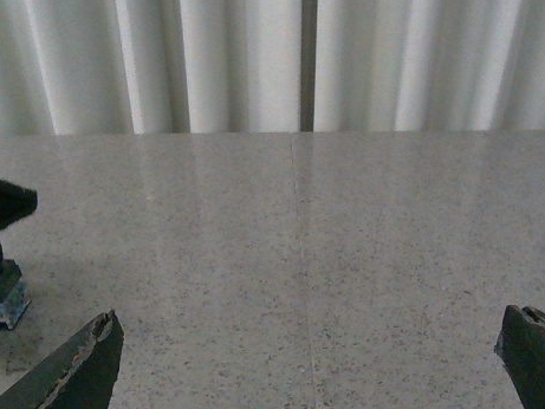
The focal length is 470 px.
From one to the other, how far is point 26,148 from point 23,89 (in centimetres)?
11.9

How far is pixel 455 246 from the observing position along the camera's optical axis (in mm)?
410

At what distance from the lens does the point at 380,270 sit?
38.0cm

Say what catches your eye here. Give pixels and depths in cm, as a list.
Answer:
- white pleated curtain [234,24]: 63.1 cm

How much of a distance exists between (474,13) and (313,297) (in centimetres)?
47.7

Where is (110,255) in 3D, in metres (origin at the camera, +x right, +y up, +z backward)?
(-0.138, -0.044, -0.396)

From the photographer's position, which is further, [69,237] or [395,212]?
[395,212]

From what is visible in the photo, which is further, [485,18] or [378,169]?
[485,18]

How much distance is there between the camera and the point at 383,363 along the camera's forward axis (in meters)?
0.293

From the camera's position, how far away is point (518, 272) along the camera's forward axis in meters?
0.378

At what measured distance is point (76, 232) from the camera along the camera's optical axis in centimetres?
42.9

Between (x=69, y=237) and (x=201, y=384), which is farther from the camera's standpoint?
(x=69, y=237)

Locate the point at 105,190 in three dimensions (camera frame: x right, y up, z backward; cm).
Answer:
(-18.0, 1.5, -50.5)

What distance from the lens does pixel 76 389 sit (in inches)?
3.04

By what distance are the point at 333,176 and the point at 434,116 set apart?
24.0 cm

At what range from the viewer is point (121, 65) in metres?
0.669

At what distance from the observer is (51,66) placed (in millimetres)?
621

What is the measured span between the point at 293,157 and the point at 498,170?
0.779 ft
